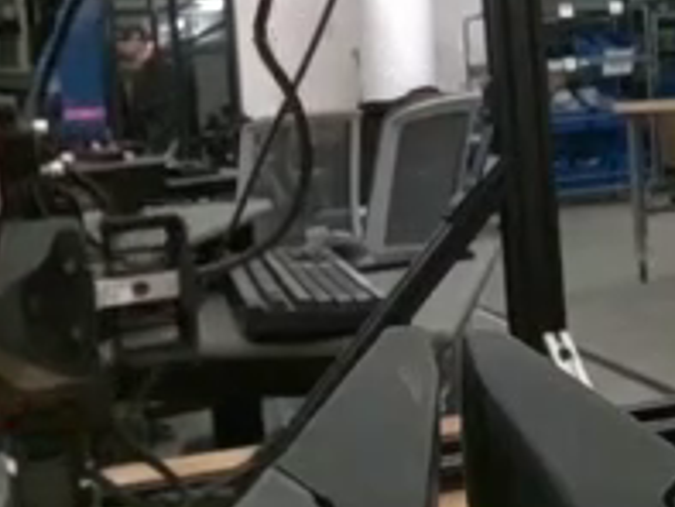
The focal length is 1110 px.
<question>So how far away from us is the spot at column 169, row 423 in this picture?</question>
<answer>Depth: 1050mm.</answer>
<question>The spot at column 567, row 361 nearer to the lens than the spot at column 488, row 443? (yes/no)</question>
<answer>no</answer>
<question>is the spot at column 594, row 25 behind the spot at column 251, row 464 depth-wise
(yes/no)</question>
<answer>yes</answer>
